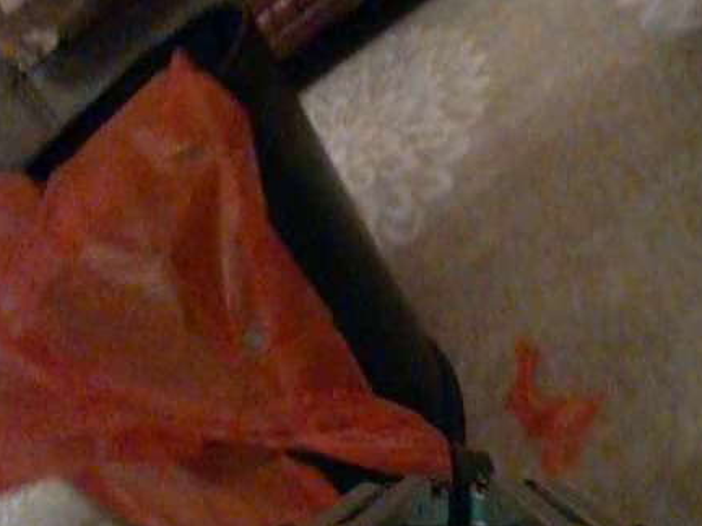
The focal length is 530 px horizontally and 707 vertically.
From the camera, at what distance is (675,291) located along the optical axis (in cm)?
35.4

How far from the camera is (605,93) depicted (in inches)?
19.91

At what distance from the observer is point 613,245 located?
0.406m

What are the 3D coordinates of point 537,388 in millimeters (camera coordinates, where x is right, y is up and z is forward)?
(139, -70, 378)

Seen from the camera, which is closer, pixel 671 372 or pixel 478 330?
pixel 671 372

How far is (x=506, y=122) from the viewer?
57.2 centimetres

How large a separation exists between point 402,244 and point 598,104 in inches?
8.84

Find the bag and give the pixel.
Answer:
(135, 335)

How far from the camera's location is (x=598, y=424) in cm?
33.5

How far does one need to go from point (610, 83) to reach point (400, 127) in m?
0.266

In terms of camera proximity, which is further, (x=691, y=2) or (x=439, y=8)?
(x=439, y=8)

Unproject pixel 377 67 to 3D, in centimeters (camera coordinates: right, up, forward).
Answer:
(4.3, 22.4, 81.9)

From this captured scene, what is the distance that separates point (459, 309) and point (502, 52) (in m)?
0.309

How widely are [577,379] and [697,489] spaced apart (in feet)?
0.321

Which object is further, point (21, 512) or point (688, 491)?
point (21, 512)

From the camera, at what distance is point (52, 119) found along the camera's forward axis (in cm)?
89.7

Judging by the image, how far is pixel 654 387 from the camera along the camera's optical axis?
1.072ft

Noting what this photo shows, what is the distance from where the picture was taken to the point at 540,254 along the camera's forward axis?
446mm
